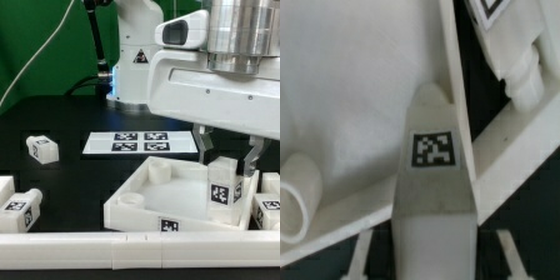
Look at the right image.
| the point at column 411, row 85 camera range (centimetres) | 15 |
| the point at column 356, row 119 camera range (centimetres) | 16 |
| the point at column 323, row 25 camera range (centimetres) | 14 |
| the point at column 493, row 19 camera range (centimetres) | 11 |
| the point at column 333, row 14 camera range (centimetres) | 14 |
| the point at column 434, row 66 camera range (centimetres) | 14 |
